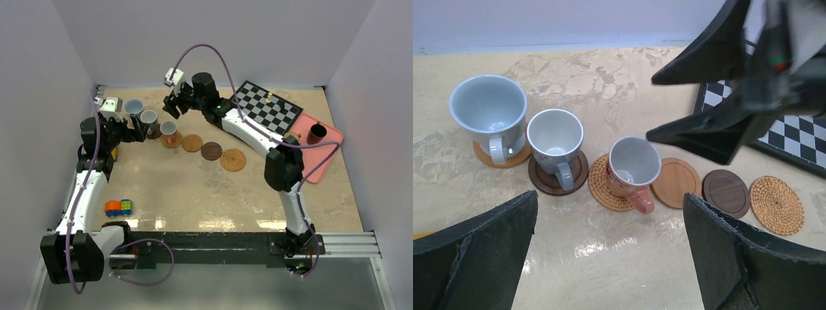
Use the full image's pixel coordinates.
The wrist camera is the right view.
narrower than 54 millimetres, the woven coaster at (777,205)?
no
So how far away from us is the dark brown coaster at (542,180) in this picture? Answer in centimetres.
36.9 centimetres
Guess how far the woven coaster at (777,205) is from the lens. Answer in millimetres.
441 millimetres
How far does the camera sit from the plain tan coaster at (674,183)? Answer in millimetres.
415 millimetres
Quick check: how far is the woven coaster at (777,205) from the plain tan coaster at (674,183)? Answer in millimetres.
195 millimetres
